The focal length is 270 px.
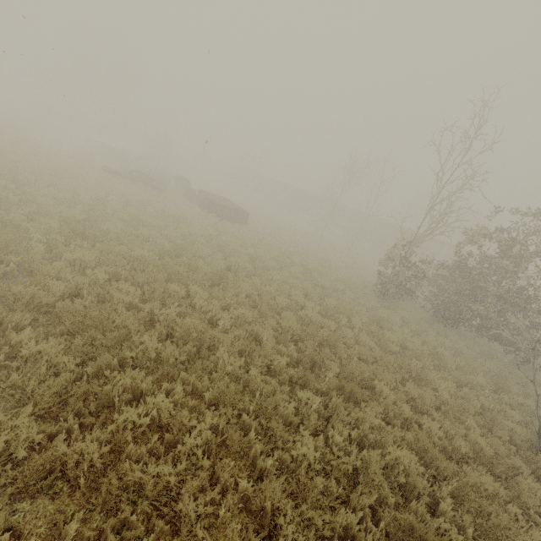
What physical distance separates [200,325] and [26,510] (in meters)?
3.83

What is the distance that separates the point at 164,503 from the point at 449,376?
9.38m

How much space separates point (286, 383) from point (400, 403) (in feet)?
9.46

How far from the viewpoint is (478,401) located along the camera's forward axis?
8578mm

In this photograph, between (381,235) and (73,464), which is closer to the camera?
(73,464)

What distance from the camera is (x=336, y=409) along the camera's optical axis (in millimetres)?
5398

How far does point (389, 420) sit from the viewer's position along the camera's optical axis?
615 centimetres

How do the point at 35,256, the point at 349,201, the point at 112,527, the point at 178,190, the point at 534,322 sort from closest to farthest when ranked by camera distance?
the point at 112,527 → the point at 35,256 → the point at 534,322 → the point at 178,190 → the point at 349,201

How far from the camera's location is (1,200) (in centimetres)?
884

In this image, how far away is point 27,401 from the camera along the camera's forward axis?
142 inches

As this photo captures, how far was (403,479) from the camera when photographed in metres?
4.49

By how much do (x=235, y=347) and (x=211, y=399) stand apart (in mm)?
1843

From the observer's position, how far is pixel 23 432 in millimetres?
3055

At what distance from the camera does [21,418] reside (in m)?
3.18

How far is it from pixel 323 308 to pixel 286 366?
4536 mm

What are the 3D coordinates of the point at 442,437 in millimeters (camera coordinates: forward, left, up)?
(6219, -3955, -3838)

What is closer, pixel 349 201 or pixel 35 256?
pixel 35 256

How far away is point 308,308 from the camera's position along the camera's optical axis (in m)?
10.3

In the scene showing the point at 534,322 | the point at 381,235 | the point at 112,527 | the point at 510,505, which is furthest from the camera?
the point at 381,235

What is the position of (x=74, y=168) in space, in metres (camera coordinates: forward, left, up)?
(17.95, 12.99, 6.76)

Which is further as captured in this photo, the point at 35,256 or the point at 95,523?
the point at 35,256

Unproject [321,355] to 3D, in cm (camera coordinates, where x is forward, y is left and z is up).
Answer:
(717, -136, -225)
